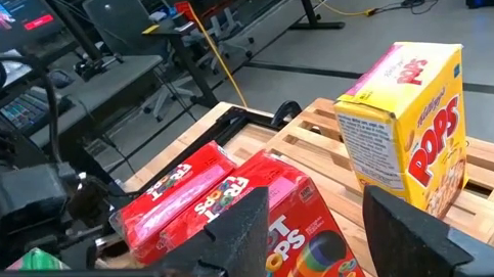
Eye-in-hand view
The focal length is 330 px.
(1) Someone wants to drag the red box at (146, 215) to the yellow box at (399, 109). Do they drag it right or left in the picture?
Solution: right
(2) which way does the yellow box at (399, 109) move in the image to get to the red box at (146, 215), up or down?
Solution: down
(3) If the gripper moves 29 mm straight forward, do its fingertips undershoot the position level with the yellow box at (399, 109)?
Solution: yes
